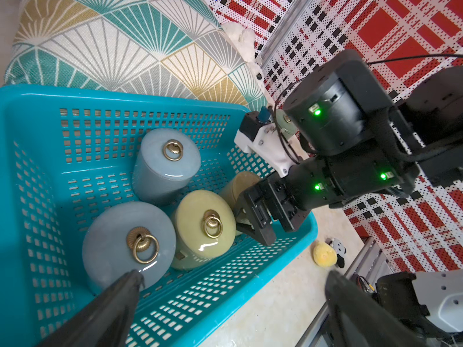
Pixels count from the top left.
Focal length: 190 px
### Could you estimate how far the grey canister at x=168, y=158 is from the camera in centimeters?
24.1 centimetres

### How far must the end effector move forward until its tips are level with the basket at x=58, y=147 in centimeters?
15.8 centimetres

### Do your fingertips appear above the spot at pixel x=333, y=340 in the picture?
yes

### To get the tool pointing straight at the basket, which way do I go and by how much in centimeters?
left by 20.5 centimetres / up by 0.7 centimetres

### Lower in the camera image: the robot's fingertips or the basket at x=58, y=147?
the robot's fingertips

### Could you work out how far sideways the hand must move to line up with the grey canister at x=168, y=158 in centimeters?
left by 7.5 centimetres

